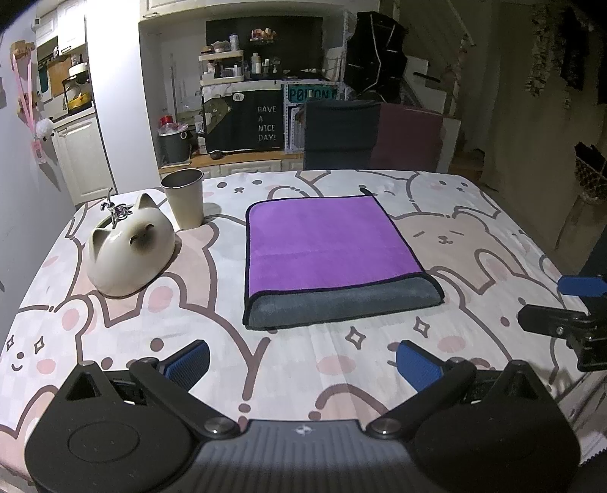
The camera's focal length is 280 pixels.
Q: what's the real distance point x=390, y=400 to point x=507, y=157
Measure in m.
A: Approximately 3.079m.
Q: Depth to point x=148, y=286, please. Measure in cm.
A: Roughly 41.6cm.
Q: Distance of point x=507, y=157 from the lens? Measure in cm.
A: Roughly 216.6cm.
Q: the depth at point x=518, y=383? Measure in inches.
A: Approximately 2.9in.
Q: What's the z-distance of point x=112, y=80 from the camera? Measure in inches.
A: Depth: 51.3in.
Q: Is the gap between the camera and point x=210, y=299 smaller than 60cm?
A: Yes.
